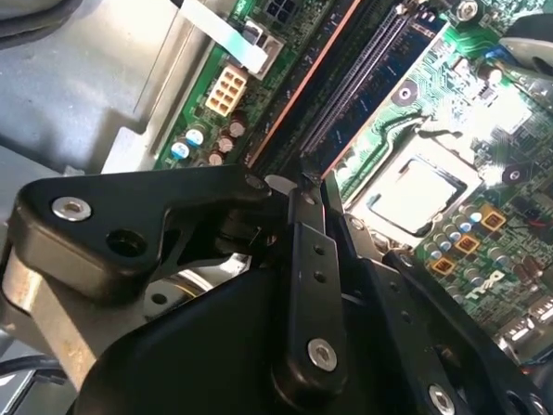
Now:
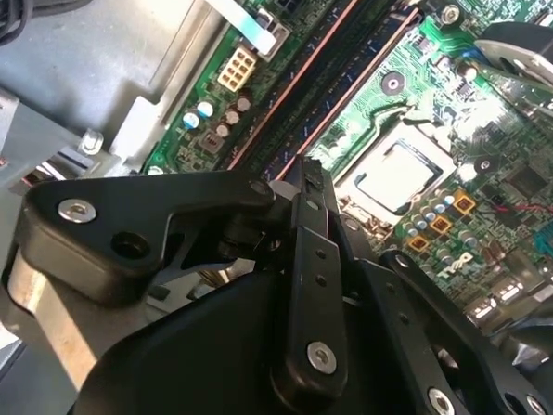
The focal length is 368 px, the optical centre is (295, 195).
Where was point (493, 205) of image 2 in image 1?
[526, 219]
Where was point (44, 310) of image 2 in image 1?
on the gripper
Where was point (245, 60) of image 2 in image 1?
[234, 80]
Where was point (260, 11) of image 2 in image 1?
[247, 24]
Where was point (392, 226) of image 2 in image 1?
[412, 248]
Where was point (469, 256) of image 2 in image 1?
[501, 274]
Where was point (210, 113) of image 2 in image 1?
[200, 141]
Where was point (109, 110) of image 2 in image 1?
[92, 142]
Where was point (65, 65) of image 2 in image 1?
[41, 98]
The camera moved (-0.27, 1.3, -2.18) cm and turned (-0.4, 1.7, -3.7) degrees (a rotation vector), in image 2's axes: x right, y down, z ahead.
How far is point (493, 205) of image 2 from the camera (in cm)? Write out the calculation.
Same point in image 1: (526, 219)
Lens distortion: small
With the camera's turn undone = (526, 219) rotated by (0.4, -1.7, 3.7) degrees = (509, 230)
Parallax in y = 230 - 205 = 25 px
Pixels from centre = 230 - 195 = 35 px
Depth = (focal length · move down - pixels from centre · move ahead) / parallax = (368 · 1.3 - 35 · (-2.18)) / 25 = (478.4 - (-76.3)) / 25 = 554.7 / 25 = 22.2 cm
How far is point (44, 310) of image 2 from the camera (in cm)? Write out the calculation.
Same point in image 1: it moves with the camera, so can't triangulate
Depth by eye ≈ 6.6 cm
